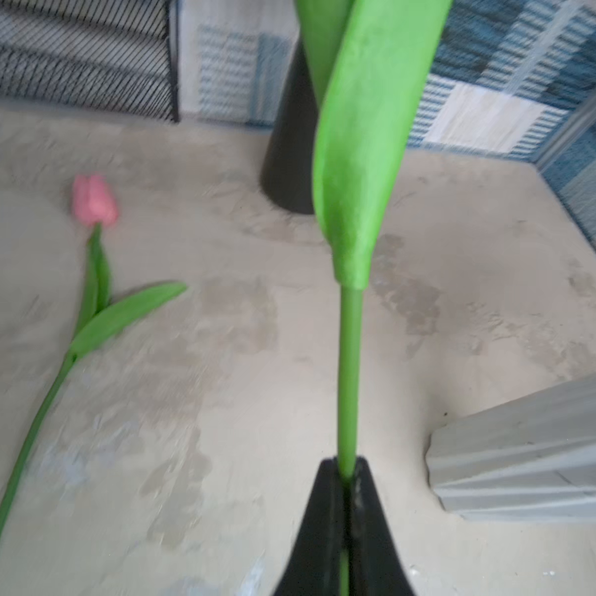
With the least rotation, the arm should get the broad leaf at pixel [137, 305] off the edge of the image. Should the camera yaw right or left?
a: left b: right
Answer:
b: right
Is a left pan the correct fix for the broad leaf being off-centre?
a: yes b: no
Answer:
a: yes
